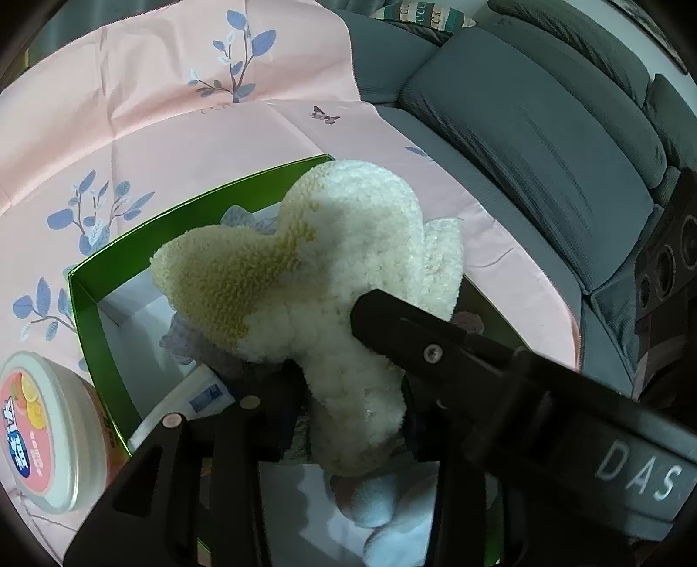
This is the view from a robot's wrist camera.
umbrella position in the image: not found
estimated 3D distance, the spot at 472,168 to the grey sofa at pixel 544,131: 203 mm
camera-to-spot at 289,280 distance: 89 mm
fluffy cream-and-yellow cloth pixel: 331,278
